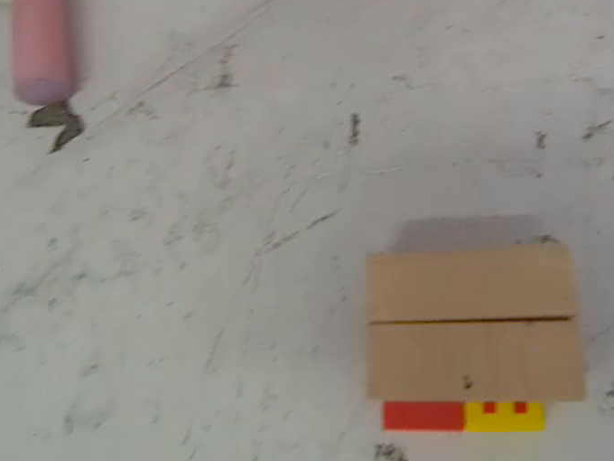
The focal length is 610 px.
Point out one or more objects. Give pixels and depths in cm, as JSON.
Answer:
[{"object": "tower", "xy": [474, 326], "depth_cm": 21.6}]

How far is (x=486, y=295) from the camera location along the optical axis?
0.716 ft

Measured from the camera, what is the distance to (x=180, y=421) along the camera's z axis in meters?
0.262

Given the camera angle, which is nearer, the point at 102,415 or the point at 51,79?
the point at 102,415

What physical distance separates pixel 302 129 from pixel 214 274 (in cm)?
7.4

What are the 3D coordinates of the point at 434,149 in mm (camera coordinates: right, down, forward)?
(58, -35, 271)

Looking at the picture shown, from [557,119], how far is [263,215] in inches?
5.44

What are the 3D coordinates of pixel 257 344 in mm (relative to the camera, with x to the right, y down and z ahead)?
(-20, 44, 264)

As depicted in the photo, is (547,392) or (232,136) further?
(232,136)

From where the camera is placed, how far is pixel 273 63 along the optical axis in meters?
0.303

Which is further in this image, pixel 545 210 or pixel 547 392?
pixel 545 210

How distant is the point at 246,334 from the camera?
0.873 feet

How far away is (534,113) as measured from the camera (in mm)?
265

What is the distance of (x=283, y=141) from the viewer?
289 millimetres

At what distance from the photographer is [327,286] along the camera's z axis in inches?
10.39

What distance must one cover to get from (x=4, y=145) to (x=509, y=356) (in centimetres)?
26.4

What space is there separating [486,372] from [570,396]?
0.093 ft

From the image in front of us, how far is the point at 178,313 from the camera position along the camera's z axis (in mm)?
276
